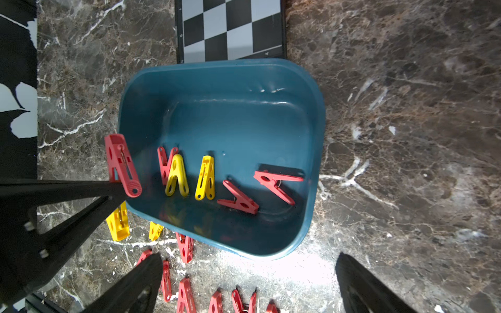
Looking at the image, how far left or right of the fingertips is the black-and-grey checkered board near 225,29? Left: 0.028 metres.
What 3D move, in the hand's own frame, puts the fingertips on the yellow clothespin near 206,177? Left: 0.057 metres; down: 0.036 metres; forward: 0.137 metres.
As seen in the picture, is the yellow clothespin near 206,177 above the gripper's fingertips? Yes.
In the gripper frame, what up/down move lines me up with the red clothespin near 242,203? Down: 0.056 metres.
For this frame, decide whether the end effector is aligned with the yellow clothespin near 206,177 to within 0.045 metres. No.
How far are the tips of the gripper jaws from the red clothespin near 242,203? 0.126 metres.
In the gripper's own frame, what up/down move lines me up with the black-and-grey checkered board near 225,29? Up: 0.124 metres.
